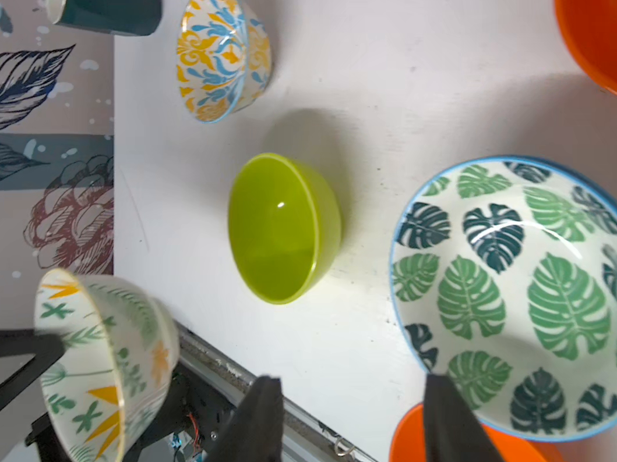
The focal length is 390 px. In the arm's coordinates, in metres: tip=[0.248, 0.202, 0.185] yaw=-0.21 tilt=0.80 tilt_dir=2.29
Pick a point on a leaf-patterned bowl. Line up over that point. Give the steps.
Leaf-patterned bowl: pixel (528, 295)
Where the gripper would land: (532, 270)
Offset right in the image ≈ -0.002 m
Offset up in the image ≈ -0.013 m
Image right, in the arm's axes = (cos(yaw), sin(yaw)) = (cos(-0.21), sin(-0.21)) = (0.978, -0.208)
Image up, in the arm's axes = (-sin(yaw), cos(yaw)) = (0.208, 0.978)
Move = offset right * image right + offset up * image up = -0.002 * (0.978, -0.208) + (-0.013) * (0.208, 0.978) = (-0.005, -0.012) m
Target = tip + move = (0.248, 0.202) + (-0.005, -0.012) = (0.243, 0.190) m
Length of the move = sqrt((-0.005)^2 + (-0.012)^2) = 0.013 m
Lined up before moving (within 0.02 m)? 0.013 < 0.02, so yes
